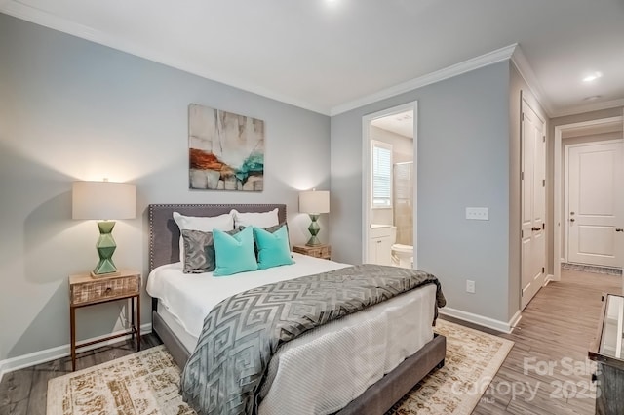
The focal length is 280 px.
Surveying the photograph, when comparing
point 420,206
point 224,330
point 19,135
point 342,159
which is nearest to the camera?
point 224,330

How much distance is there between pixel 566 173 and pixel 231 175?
625 cm

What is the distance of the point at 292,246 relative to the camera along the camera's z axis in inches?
155

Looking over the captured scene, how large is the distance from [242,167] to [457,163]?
7.95 feet

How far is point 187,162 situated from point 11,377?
2.10 metres

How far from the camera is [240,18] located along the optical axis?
88.4 inches

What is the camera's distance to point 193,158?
118 inches

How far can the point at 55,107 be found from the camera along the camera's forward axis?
7.47 feet

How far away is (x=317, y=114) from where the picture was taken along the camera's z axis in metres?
4.30

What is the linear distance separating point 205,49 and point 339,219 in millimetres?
2771

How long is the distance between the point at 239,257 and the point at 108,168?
4.65ft

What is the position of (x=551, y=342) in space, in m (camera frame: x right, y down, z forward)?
(2.13, 1.20, 2.53)

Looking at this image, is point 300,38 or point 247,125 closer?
point 300,38

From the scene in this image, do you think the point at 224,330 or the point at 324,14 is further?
the point at 324,14

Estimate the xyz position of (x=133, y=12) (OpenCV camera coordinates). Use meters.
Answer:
(-1.38, -1.50, 2.19)

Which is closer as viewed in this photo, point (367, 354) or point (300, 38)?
point (367, 354)

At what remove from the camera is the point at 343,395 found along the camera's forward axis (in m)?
1.39

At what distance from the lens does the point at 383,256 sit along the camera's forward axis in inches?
178

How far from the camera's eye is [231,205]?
10.8 feet

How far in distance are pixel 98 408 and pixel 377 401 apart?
5.32ft

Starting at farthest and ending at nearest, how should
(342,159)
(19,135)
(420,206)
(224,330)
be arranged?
(342,159)
(420,206)
(19,135)
(224,330)

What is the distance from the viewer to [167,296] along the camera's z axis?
88.3 inches

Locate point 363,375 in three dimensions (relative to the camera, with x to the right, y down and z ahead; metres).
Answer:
(0.27, 0.88, 1.50)
